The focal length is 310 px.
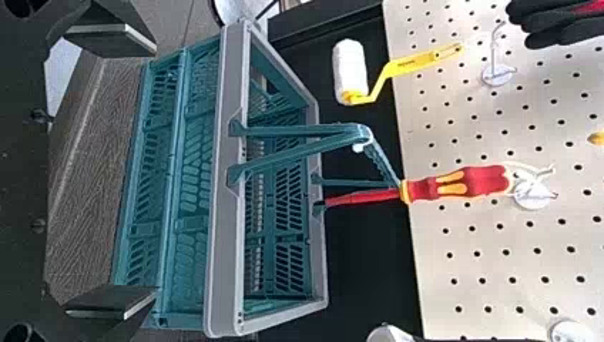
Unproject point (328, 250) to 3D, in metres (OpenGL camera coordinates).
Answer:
(0.032, -0.119, -0.459)

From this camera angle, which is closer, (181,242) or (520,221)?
(181,242)

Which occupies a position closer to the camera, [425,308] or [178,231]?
[178,231]

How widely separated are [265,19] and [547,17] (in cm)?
58.7

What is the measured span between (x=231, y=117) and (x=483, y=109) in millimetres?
327

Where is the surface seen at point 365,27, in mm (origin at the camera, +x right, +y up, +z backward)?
(112, 271, -588)

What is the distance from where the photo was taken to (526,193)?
1.144 ft

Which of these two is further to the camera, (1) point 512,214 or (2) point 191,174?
(1) point 512,214

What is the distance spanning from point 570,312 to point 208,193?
37.0 cm

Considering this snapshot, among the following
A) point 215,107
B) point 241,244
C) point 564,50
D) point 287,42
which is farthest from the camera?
point 287,42

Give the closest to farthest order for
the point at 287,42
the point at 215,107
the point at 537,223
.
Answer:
the point at 215,107, the point at 537,223, the point at 287,42

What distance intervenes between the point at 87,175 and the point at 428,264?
0.376m

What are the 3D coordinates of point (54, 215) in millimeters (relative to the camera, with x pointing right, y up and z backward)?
(-214, -39, -261)

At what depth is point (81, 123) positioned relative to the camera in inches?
11.50

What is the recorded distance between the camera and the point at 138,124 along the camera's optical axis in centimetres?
33.5

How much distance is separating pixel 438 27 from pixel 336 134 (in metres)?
0.363

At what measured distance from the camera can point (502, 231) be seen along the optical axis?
1.141 ft

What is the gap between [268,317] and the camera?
0.888 feet

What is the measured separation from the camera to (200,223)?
0.939 ft

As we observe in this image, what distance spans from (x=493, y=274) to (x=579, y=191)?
0.127 metres

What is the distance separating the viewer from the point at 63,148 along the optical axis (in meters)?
0.278

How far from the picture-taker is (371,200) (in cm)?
32.9

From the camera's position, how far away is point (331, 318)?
42.3cm
